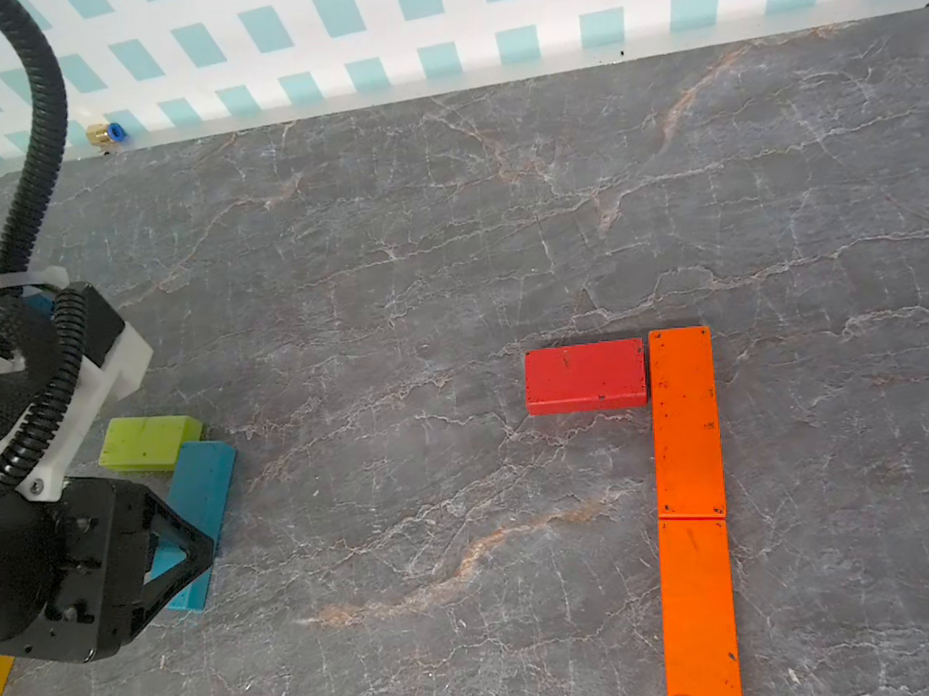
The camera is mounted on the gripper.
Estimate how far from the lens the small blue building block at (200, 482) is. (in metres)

About 0.329 metres

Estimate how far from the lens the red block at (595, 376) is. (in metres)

About 0.288 metres

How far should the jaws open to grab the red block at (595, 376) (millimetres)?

About 32 millimetres

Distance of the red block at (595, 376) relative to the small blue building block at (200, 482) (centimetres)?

About 23.0 centimetres

